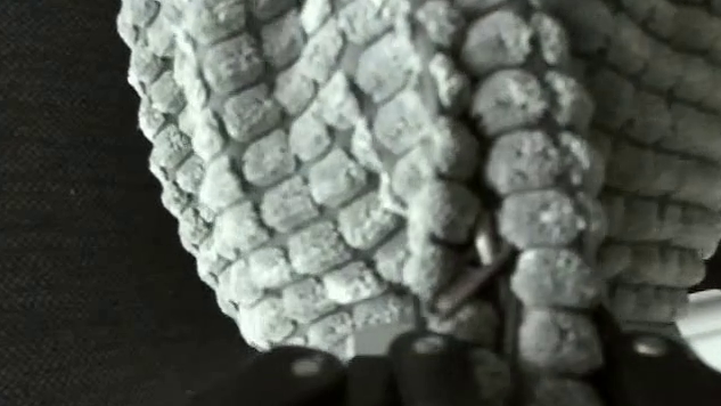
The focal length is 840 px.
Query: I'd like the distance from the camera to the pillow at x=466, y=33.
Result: Depth: 14 cm.
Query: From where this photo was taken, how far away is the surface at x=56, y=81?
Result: Maybe 29 cm.
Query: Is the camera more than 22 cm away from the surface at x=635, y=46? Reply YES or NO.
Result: NO
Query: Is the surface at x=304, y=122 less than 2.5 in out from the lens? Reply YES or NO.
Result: NO
